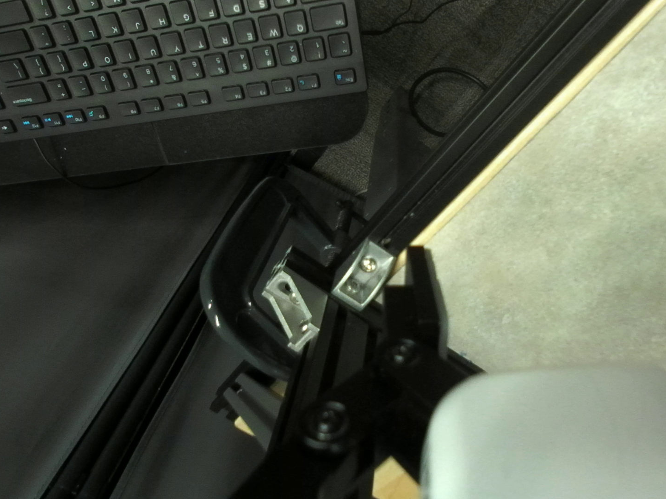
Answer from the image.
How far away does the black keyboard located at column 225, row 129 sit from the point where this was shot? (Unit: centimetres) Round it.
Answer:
I'd estimate 42 centimetres.
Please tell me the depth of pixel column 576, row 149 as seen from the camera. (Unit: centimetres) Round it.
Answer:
22 centimetres.
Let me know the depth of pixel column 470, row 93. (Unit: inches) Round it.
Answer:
The camera is 41 inches from pixel column 470, row 93.
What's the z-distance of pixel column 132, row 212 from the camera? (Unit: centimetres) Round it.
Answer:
It's 80 centimetres away.
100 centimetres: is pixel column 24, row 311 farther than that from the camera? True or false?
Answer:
false
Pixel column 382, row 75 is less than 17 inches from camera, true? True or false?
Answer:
false
